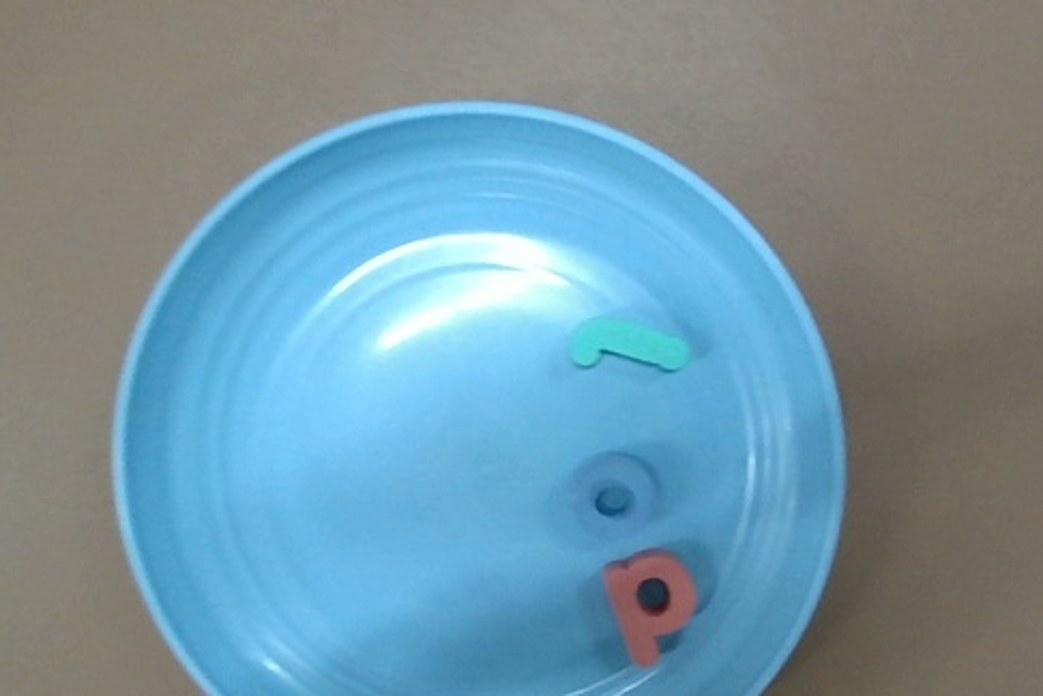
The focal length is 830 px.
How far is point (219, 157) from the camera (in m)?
0.238
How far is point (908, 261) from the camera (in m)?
0.238
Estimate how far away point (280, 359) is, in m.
0.240
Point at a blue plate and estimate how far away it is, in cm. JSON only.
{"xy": [290, 458], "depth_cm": 24.4}
